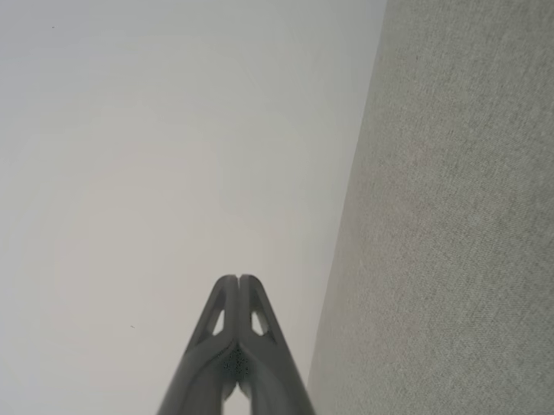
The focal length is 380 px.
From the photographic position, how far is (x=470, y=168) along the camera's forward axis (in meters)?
0.205

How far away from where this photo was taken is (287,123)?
0.571m

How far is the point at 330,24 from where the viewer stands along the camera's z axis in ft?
1.680

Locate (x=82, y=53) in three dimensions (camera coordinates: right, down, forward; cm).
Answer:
(-25.0, -19.9, 46.5)

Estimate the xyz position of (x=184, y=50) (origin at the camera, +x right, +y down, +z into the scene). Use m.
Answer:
(-0.123, -0.211, 0.501)

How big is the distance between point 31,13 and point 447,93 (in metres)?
0.471

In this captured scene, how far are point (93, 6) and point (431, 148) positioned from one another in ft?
1.429

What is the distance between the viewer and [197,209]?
597 mm

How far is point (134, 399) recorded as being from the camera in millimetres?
745

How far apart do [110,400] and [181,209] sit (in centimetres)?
47.1

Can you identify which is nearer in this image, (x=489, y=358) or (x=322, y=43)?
(x=489, y=358)

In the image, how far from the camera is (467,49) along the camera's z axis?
0.689 ft

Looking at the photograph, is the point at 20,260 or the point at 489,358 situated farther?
the point at 20,260

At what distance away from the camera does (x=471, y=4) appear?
20.9cm

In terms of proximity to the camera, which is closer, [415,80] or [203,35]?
[415,80]

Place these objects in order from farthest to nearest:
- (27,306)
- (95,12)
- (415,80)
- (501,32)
1. (27,306)
2. (95,12)
3. (415,80)
4. (501,32)

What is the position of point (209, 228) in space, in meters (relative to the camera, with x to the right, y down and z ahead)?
(-0.112, 0.036, 0.615)

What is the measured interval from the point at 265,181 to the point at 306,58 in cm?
18.9

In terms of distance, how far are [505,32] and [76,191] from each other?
0.543m

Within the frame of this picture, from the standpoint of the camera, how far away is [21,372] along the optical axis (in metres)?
0.664

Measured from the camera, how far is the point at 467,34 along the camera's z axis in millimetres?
211

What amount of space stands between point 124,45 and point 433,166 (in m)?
0.422

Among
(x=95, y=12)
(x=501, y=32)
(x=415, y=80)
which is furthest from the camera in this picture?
(x=95, y=12)
